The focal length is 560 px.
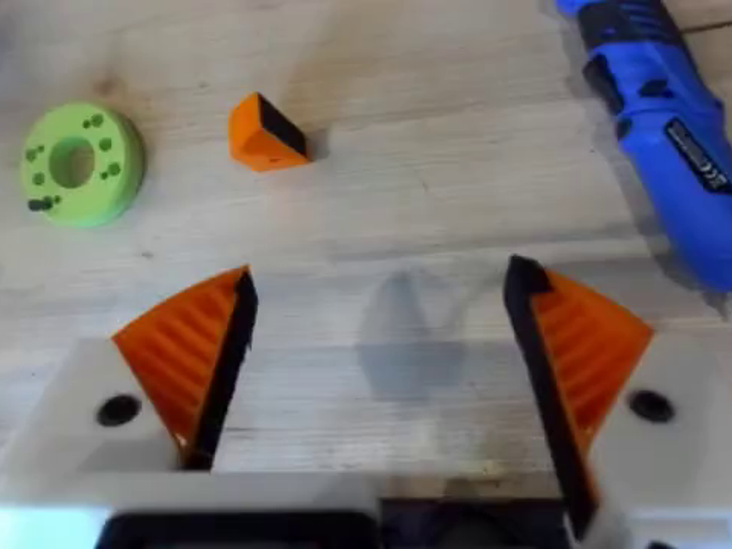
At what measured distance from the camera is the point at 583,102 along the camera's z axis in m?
0.36

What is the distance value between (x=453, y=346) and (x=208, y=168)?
0.711ft

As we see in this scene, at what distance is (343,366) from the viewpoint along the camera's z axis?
376 mm

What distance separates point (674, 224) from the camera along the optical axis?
31.5 cm

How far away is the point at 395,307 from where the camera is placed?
0.37 meters

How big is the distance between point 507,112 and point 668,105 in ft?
0.31

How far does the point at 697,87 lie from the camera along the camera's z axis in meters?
0.31

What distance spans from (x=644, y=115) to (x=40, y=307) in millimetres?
436

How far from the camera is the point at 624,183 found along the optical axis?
1.144 ft

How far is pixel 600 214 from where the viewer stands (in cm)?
35.0

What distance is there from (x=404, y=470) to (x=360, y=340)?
0.09 metres

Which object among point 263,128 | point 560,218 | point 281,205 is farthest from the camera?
point 281,205

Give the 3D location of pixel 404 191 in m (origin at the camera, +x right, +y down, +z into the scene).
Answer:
(0.026, -0.056, 0.376)

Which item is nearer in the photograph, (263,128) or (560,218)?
(263,128)

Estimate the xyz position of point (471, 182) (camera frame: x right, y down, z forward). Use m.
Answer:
(0.070, -0.061, 0.368)

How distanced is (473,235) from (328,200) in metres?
0.10

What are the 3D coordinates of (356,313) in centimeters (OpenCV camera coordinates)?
(-0.7, 2.6, 37.7)

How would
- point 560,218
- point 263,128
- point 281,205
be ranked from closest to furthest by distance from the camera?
point 263,128 < point 560,218 < point 281,205

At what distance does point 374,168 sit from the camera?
38.2 cm

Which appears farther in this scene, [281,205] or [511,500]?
[281,205]

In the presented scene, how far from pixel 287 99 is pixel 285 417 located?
223mm

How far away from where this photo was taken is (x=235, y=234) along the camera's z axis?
399 millimetres

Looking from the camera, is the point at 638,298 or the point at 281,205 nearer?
the point at 638,298
